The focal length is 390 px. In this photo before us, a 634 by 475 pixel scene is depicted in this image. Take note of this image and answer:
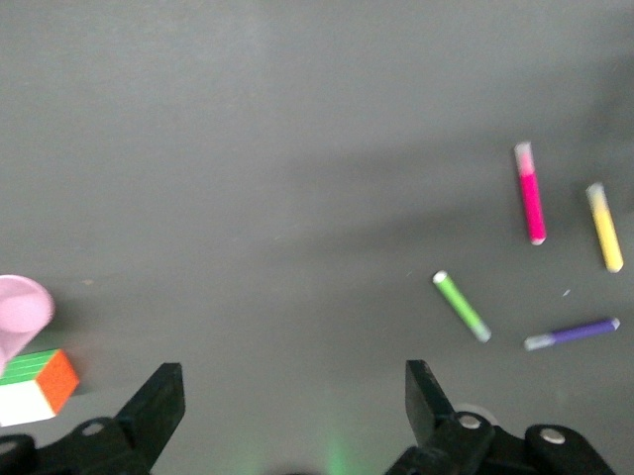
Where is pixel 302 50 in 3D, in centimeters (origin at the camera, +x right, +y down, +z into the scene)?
(-1.8, -19.5, 39.1)

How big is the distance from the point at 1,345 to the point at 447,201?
511 mm

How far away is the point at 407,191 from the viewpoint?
457mm

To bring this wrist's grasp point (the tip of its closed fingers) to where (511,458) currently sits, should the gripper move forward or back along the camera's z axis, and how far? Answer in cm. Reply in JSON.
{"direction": "back", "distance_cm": 6.6}

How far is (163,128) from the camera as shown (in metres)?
0.41

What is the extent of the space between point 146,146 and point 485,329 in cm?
49.2

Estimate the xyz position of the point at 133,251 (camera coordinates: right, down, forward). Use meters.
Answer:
(-0.225, 0.012, 0.460)

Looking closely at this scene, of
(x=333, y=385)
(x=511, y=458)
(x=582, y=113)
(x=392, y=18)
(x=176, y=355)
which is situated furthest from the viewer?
(x=333, y=385)

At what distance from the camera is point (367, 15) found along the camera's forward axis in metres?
0.38

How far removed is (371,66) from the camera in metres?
0.40

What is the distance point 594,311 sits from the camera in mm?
545

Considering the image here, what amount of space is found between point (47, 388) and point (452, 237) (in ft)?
1.75

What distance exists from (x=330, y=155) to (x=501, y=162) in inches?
8.03

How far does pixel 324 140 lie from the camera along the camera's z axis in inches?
16.79

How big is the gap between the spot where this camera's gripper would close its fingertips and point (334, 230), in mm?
315

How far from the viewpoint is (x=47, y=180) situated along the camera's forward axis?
0.42 meters

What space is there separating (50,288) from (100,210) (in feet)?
0.42

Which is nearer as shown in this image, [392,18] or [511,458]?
[511,458]

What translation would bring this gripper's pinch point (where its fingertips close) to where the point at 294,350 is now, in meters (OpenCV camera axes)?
(-0.025, 0.089, 0.368)

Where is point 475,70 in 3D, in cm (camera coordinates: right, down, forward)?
(16.7, -18.4, 41.0)

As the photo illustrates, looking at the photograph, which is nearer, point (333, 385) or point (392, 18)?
point (392, 18)

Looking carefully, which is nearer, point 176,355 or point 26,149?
point 26,149

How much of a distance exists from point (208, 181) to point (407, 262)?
264 millimetres

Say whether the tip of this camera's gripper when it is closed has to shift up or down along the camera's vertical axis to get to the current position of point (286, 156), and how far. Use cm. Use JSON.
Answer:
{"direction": "up", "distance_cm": 15.8}

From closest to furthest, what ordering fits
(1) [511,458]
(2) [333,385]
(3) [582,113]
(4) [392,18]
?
1. (1) [511,458]
2. (4) [392,18]
3. (3) [582,113]
4. (2) [333,385]

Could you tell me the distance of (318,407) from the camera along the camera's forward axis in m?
0.58

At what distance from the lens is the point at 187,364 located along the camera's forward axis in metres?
0.53
